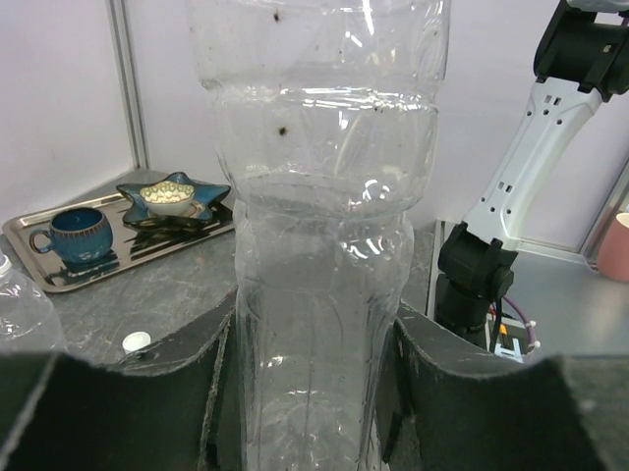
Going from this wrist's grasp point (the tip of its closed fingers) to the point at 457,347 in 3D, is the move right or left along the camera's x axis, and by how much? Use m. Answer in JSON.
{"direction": "right", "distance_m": 0.031}

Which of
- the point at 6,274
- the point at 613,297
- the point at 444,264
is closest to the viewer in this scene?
the point at 6,274

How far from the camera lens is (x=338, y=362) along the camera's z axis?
94mm

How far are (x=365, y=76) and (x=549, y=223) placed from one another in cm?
81.4

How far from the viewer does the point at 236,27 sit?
71mm

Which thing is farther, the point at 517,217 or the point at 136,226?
the point at 136,226

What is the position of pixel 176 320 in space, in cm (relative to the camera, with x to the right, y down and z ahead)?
(-19.3, 11.2, 51.5)

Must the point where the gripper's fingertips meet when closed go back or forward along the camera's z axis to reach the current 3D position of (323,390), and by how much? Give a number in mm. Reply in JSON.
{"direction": "back", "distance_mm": 53}

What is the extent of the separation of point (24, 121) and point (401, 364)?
82.8 cm

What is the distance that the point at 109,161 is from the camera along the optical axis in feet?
2.875

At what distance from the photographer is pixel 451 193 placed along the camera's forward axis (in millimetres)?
790

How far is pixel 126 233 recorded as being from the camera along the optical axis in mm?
672

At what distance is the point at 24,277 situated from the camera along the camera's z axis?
0.309 meters

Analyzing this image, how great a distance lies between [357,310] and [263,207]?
0.106ft

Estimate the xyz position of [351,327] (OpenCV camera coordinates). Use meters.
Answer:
(0.007, 0.021, 0.091)

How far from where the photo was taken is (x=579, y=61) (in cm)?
39.3

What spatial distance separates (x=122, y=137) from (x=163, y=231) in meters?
0.358

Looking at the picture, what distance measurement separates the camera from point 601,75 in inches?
14.97

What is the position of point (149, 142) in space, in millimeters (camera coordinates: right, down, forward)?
(-413, -229, 929)

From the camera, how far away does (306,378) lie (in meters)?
0.096

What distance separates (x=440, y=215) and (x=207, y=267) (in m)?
0.491

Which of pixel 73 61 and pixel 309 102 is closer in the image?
pixel 309 102

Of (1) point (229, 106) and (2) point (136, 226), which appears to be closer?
(1) point (229, 106)

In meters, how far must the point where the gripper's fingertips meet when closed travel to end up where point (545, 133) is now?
0.389

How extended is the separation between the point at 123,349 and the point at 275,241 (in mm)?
468

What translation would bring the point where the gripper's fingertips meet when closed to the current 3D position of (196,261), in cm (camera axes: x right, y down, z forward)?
(-20.1, 2.2, 47.8)

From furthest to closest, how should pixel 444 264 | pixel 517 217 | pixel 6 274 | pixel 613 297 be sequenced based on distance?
pixel 613 297 → pixel 444 264 → pixel 517 217 → pixel 6 274
